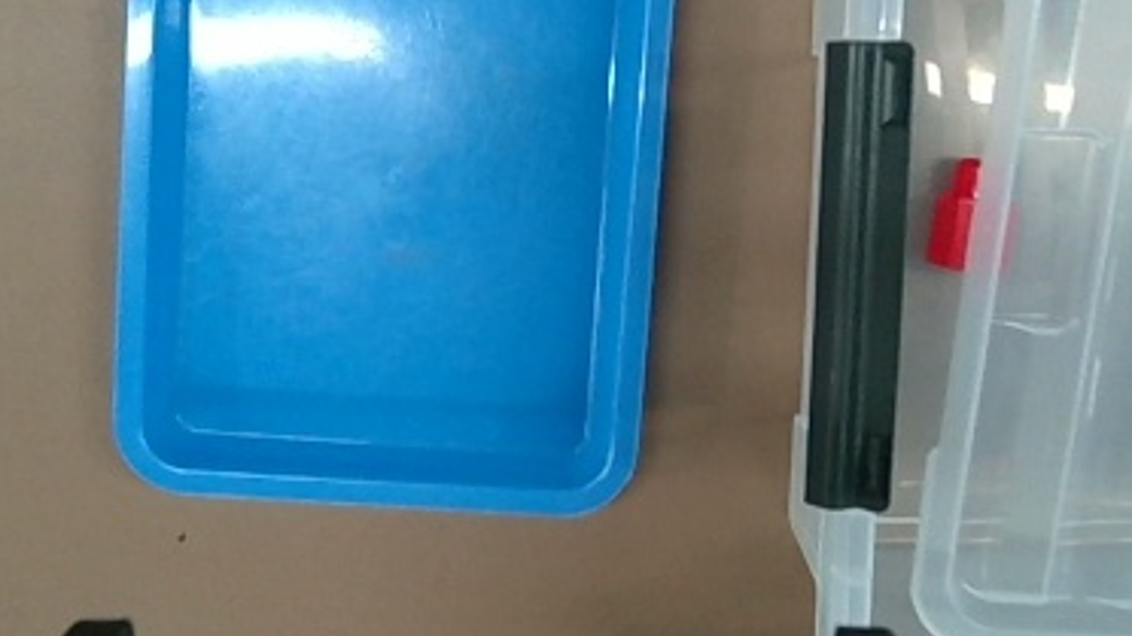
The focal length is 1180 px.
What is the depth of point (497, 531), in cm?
63.1
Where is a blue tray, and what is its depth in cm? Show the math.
Position in the image: (403, 38)
Endpoints: (122, 151), (659, 184)
Span in pixels = √((659 − 122)² + (184 − 151)²) = 538 px
Physical span ≈ 26.5 cm
Depth = focal length × physical span / span in pixels = 1180 × 26.5 / 538 = 58.1 cm
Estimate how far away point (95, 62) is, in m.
0.594
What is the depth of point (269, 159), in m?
0.602
